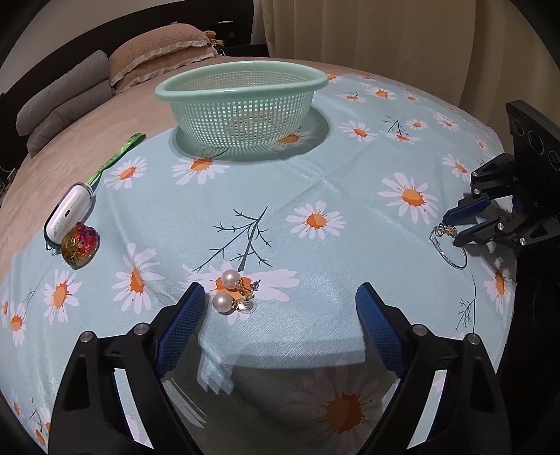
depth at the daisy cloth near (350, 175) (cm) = 19
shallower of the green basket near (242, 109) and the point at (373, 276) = point at (373, 276)
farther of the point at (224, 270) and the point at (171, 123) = point at (171, 123)
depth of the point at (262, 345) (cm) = 10
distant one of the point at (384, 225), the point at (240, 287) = point at (384, 225)
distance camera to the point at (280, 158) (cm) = 21
